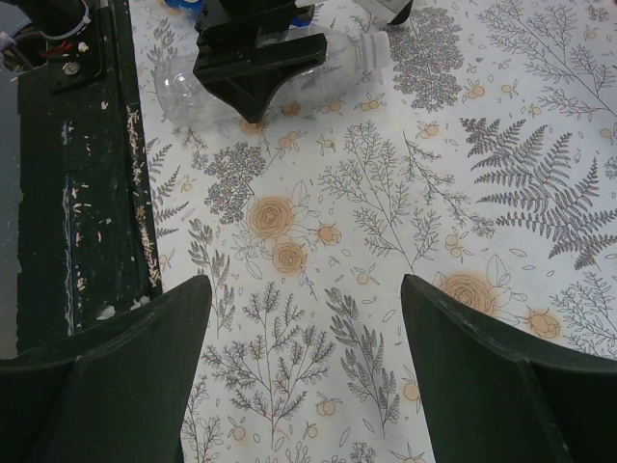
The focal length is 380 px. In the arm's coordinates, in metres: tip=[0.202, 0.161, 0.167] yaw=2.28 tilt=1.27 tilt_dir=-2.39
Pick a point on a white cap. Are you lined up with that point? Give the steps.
White cap: at (376, 43)
Spot straight below the gripper: (337, 337)
Offset right in the picture ≈ 0.047 m
Offset up in the picture ≈ 0.272 m
Picture right, in the arm's axes = (cos(yaw), sin(yaw)) = (cos(2.28), sin(2.28)) = (-0.651, 0.759)
Picture up, in the arm's axes = (-sin(yaw), cos(yaw)) = (-0.759, -0.651)
Move = offset right × picture right + offset up × picture up = 0.047 × (-0.651, 0.759) + 0.272 × (-0.759, -0.651) = (-0.237, -0.141) m
Target = tip + move = (0.202, 0.161) + (-0.237, -0.141) = (-0.035, 0.020) m
Distance to move = √((-0.237)² + (-0.141)²) = 0.276 m
Lined up (within 0.02 m)? 0.276 ≥ 0.02, so no
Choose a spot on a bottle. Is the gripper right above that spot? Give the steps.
Bottle: at (187, 103)
Spot straight below the gripper: (337, 337)
Offset right in the picture ≈ -0.135 m
Offset up in the picture ≈ 0.216 m
Picture right, in the arm's axes = (cos(yaw), sin(yaw)) = (cos(2.28), sin(2.28)) = (-0.651, 0.759)
Picture up, in the arm's axes = (-sin(yaw), cos(yaw)) = (-0.759, -0.651)
Move = offset right × picture right + offset up × picture up = -0.135 × (-0.651, 0.759) + 0.216 × (-0.759, -0.651) = (-0.076, -0.243) m
Target = tip + move = (0.202, 0.161) + (-0.076, -0.243) = (0.126, -0.082) m
Distance to move = √((-0.076)² + (-0.243)²) = 0.255 m
Lined up (within 0.02 m)? 0.255 ≥ 0.02, so no
